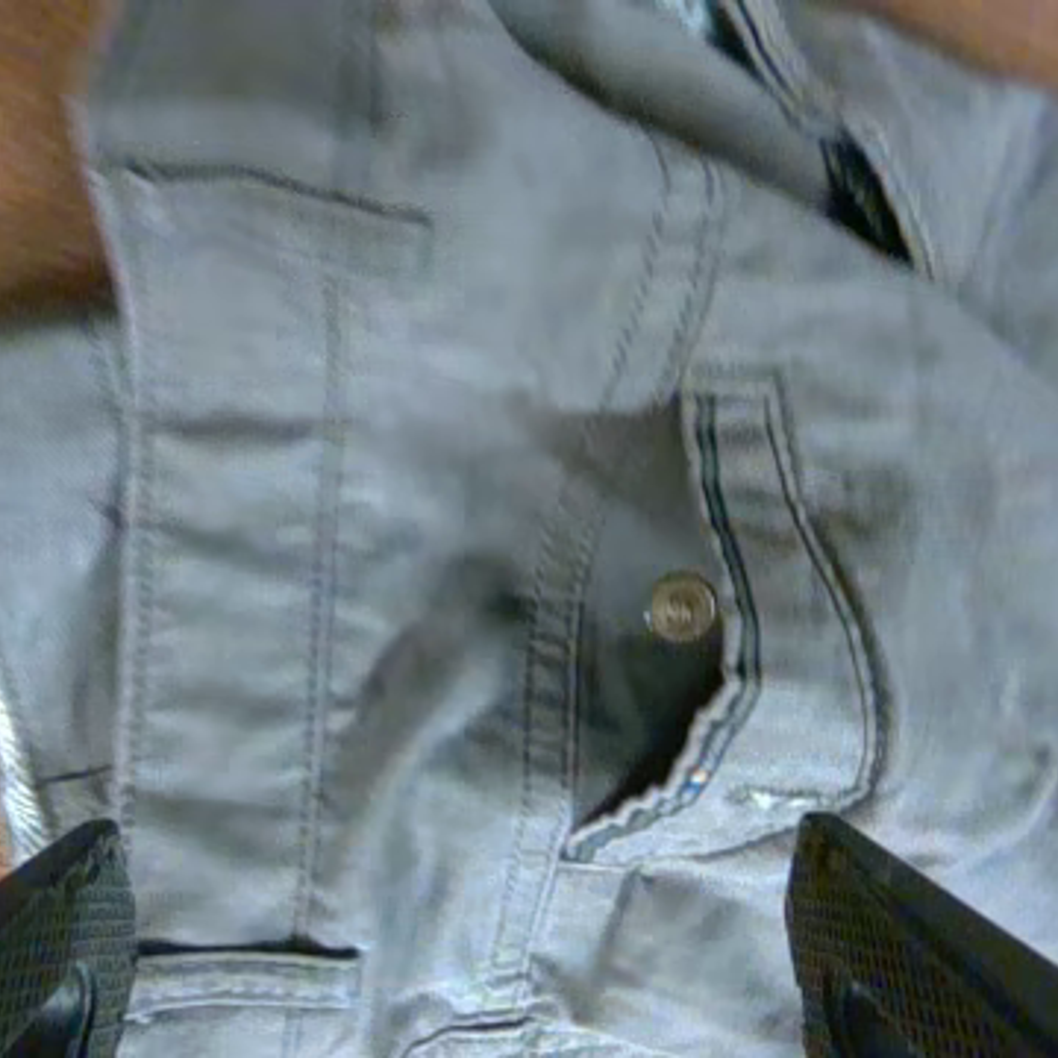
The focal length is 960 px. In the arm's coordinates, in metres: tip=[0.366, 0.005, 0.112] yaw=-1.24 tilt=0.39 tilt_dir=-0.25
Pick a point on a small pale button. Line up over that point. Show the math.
Small pale button: pixel (683, 606)
Spot straight below the gripper: (348, 618)
Gap right in the picture ≈ 0.073 m
Gap up in the picture ≈ 0.001 m
Picture right, in the arm's axes = (cos(yaw), sin(yaw)) = (cos(-1.24), sin(-1.24)) = (0.325, -0.946)
Picture up, in the arm's axes = (-sin(yaw), cos(yaw)) = (0.946, 0.325)
Move = gap right × picture right + gap up × picture up = 0.073 × (0.325, -0.946) + 0.001 × (0.946, 0.325) = (0.025, -0.069) m
Target = tip + move = (0.366, 0.005) + (0.025, -0.069) = (0.391, -0.064) m
Distance to move = √(0.025² + (-0.069)²) = 0.073 m
Already lined up (within 0.02 m)? 0.073 ≥ 0.02, so no
